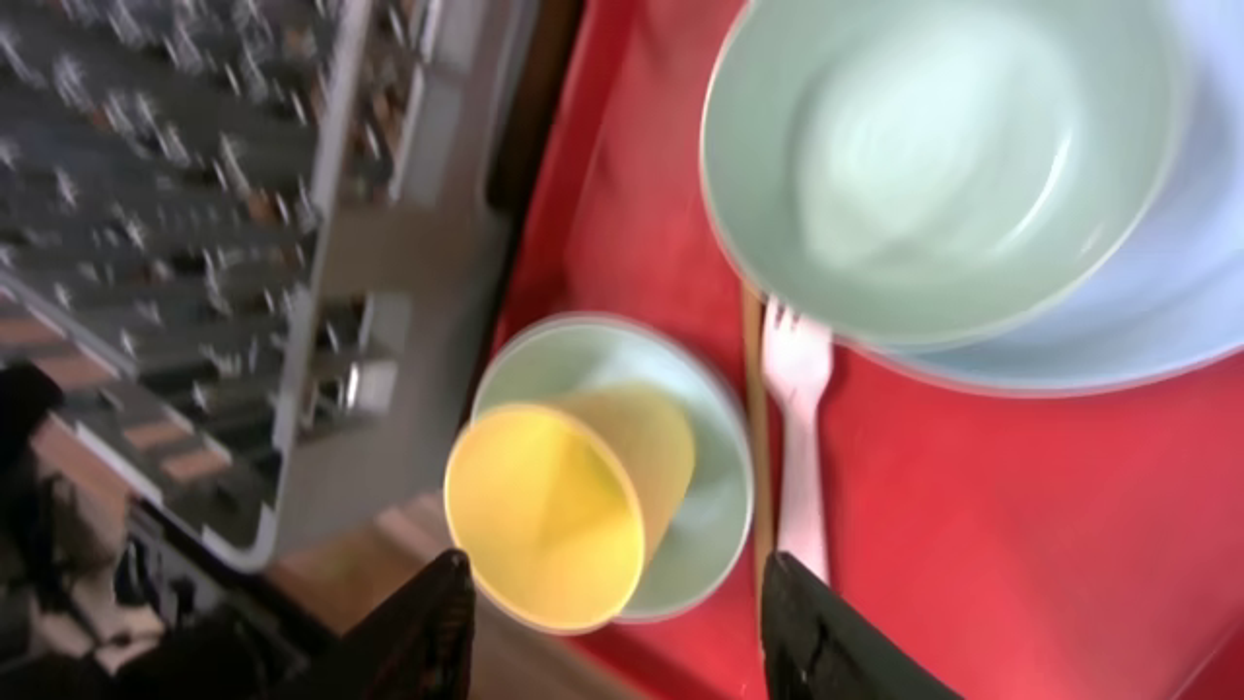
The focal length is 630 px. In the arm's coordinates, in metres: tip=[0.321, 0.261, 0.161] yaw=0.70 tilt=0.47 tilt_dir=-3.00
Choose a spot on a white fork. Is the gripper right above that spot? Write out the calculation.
White fork: at (797, 347)
Where the gripper would land: (784, 368)
Error right in the image: about 0.004 m
Error up in the image: about 0.008 m
Image right, in the arm's axes = (cos(yaw), sin(yaw)) = (cos(0.70), sin(0.70)) = (0.765, 0.644)
Image up, in the arm's axes = (-sin(yaw), cos(yaw)) = (-0.644, 0.765)
Move = error right * image right + error up * image up = 0.004 * (0.765, 0.644) + 0.008 * (-0.644, 0.765) = (-0.002, 0.009) m
Target = tip + move = (0.321, 0.261) + (-0.002, 0.009) = (0.319, 0.270) m
Distance to move = sqrt((-0.002)^2 + 0.009^2) = 0.009 m
Lined up (within 0.02 m)? 0.009 < 0.02, so yes
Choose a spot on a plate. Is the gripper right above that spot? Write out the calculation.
Plate: at (586, 350)
Where the gripper would land: (784, 368)
Error right in the image: about -0.071 m
Error up in the image: about 0.005 m
Image right, in the arm's axes = (cos(yaw), sin(yaw)) = (cos(0.70), sin(0.70)) = (0.765, 0.644)
Image up, in the arm's axes = (-sin(yaw), cos(yaw)) = (-0.644, 0.765)
Move = error right * image right + error up * image up = -0.071 * (0.765, 0.644) + 0.005 * (-0.644, 0.765) = (-0.058, -0.042) m
Target = tip + move = (0.321, 0.261) + (-0.058, -0.042) = (0.263, 0.219) m
Distance to move = sqrt((-0.058)^2 + (-0.042)^2) = 0.072 m
Lined up (within 0.02 m)? 0.072 >= 0.02, so no
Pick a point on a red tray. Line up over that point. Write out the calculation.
Red tray: at (1035, 524)
Where the gripper would land: (784, 368)
Error right in the image: about 0.089 m
Error up in the image: about -0.049 m
Image right, in the arm's axes = (cos(yaw), sin(yaw)) = (cos(0.70), sin(0.70)) = (0.765, 0.644)
Image up, in the arm's axes = (-sin(yaw), cos(yaw)) = (-0.644, 0.765)
Move = error right * image right + error up * image up = 0.089 * (0.765, 0.644) + (-0.049) * (-0.644, 0.765) = (0.100, 0.020) m
Target = tip + move = (0.321, 0.261) + (0.100, 0.020) = (0.421, 0.281) m
Distance to move = sqrt(0.100^2 + 0.020^2) = 0.102 m
Already lined up (within 0.02 m)? 0.102 >= 0.02, so no
